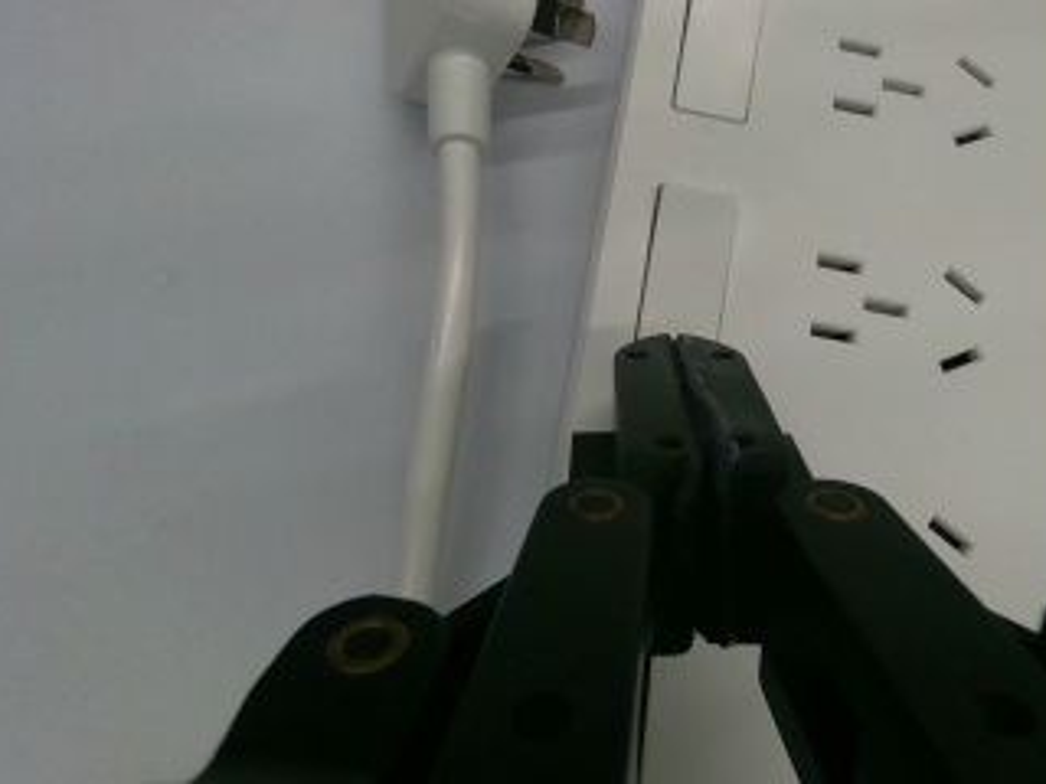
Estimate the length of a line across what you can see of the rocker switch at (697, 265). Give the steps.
Physical size: about 1.4 cm
Edges: (649, 258), (730, 270)
Apparent size = sqrt((730 - 649)^2 + (270 - 258)^2) = 82 px
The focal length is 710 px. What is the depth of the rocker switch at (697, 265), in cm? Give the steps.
Depth = focal length * physical size / apparent size = 710 * 1.4 / 82 = 12.1 cm
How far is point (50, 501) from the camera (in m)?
0.125
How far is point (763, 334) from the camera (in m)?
0.120
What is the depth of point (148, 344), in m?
0.132
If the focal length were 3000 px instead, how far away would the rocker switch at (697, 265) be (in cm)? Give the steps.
Depth = focal length * physical size / apparent size = 3000 * 1.4 / 82 = 51.2 cm
